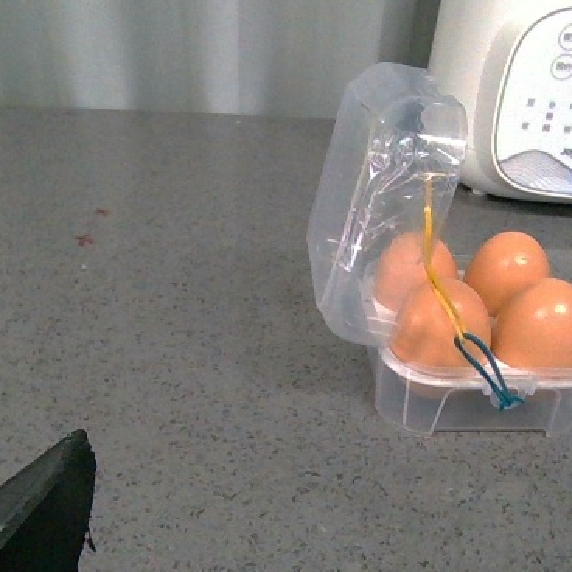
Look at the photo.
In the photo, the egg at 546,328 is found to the right of the gripper.
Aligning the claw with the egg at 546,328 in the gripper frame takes 3.7 inches to the right and 2.2 inches down.
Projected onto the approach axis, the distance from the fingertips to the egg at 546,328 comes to 5.3 inches.
